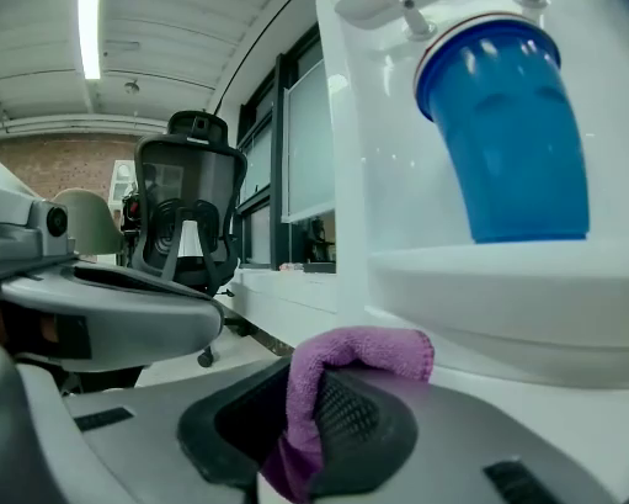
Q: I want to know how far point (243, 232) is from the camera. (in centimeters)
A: The camera is 209.8 cm from point (243, 232).
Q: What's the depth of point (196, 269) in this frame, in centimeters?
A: I'd estimate 71.3 cm.
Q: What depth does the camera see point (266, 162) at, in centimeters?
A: Roughly 159.5 cm.
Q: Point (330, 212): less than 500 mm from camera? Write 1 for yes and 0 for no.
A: 0
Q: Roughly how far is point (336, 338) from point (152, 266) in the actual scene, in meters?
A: About 0.850 m.
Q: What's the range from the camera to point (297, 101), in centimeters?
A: Estimated at 131.6 cm.
